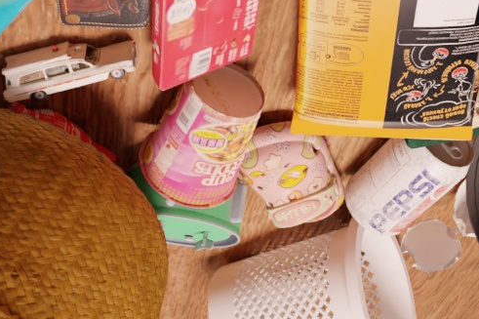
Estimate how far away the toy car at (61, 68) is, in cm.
74.0
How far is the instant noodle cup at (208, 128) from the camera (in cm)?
80.1
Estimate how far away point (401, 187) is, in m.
0.882
